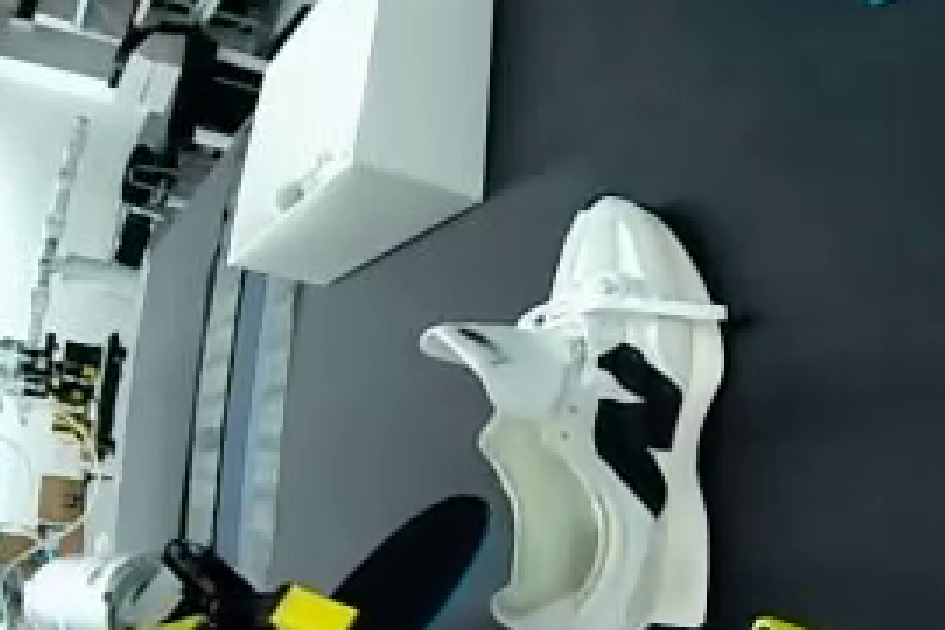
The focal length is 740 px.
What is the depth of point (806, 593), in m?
0.362
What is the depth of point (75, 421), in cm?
385.7
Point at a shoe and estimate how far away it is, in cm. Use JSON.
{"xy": [600, 386], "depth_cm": 40.9}
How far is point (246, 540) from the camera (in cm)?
113.9
